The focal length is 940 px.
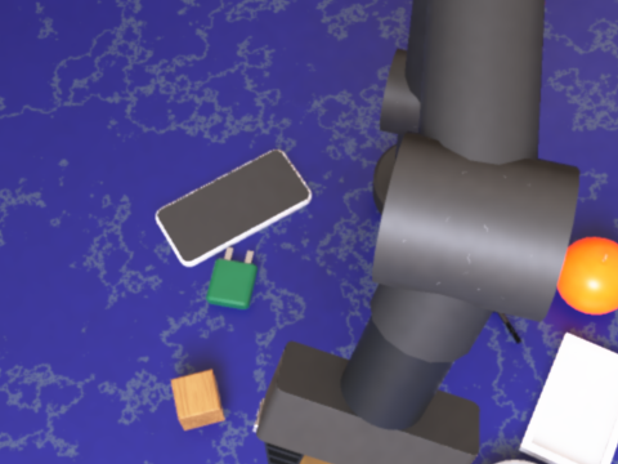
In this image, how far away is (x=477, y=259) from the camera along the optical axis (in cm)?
43.5

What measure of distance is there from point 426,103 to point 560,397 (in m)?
0.531

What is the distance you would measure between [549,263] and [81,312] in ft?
2.126

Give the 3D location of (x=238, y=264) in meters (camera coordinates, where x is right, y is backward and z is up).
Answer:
(-0.073, -0.975, -0.034)

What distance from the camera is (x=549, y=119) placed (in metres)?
1.064

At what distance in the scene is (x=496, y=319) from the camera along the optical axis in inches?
37.66

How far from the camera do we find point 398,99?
32.96 inches

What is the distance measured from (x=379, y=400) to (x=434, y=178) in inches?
5.66

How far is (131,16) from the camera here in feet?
3.774

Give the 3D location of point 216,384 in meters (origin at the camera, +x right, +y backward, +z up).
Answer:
(-0.091, -0.927, -0.150)

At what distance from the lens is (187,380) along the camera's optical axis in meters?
0.894

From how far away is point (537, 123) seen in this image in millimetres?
463

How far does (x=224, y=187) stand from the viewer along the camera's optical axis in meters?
1.026

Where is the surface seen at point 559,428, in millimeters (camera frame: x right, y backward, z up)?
(238, -901, -186)

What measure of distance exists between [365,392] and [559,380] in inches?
17.95

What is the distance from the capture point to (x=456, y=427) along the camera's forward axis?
55.3 centimetres
